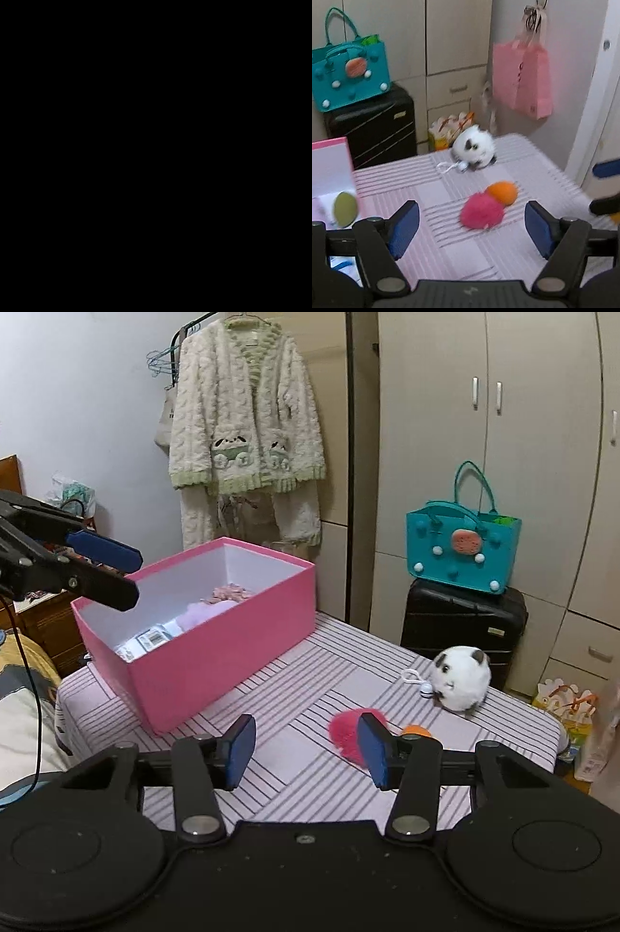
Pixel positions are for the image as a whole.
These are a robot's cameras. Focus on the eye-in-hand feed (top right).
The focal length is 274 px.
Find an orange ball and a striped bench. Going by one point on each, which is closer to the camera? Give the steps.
Orange ball: at (502, 192), depth ≈ 43.2 cm
Striped bench: at (520, 173), depth ≈ 51.8 cm
Comparison: 43.2 < 51.8
Closer: orange ball
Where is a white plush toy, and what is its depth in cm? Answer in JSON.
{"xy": [474, 148], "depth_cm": 48.0}
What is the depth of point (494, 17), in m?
1.26
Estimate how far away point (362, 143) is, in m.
0.98
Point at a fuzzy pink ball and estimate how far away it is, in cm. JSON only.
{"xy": [481, 212], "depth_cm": 38.8}
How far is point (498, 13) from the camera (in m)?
1.23
